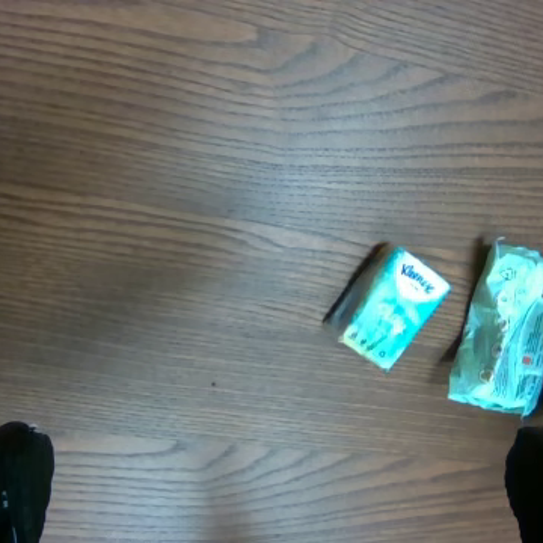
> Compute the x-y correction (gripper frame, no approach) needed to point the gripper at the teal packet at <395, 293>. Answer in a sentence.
The gripper should go 8.0cm right and 8.3cm down.
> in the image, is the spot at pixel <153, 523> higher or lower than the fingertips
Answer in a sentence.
The spot at pixel <153, 523> is lower in the image.
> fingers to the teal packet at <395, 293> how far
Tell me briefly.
About 24.3cm straight-line.
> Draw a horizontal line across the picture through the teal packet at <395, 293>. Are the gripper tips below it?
Yes.
